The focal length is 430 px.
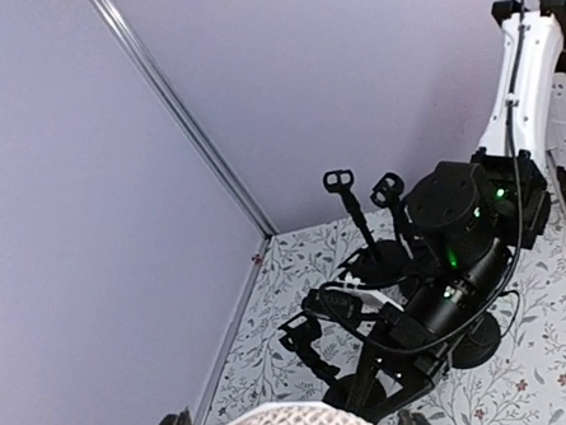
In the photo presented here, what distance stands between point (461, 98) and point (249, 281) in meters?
0.648

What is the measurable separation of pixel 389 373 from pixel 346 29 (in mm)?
672

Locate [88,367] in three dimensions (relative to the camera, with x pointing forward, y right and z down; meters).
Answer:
(0.656, -0.332, 0.261)

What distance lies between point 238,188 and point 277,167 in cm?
12.7

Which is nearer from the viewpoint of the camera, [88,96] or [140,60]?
[88,96]

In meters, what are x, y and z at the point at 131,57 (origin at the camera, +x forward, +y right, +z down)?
(0.917, -0.349, -0.356)

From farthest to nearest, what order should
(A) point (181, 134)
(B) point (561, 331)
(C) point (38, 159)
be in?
(A) point (181, 134) → (C) point (38, 159) → (B) point (561, 331)

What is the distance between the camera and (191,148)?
1.028 m

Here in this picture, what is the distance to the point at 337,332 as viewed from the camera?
0.789 meters

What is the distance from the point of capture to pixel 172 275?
0.877 metres

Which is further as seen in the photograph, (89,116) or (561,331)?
(89,116)

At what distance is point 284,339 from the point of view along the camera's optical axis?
20.94 inches

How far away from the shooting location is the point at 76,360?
641 mm

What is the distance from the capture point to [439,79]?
80.3cm

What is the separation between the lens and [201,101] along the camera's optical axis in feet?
3.239

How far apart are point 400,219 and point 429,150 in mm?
308

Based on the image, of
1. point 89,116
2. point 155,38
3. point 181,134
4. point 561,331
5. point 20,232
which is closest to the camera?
point 561,331

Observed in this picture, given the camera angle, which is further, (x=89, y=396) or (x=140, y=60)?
(x=140, y=60)

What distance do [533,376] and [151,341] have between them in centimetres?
66.7

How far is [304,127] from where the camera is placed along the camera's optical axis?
0.969m

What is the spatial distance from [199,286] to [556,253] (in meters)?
0.726

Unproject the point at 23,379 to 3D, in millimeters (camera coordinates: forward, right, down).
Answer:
(550, -399, 254)

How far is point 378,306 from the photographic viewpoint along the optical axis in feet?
1.224
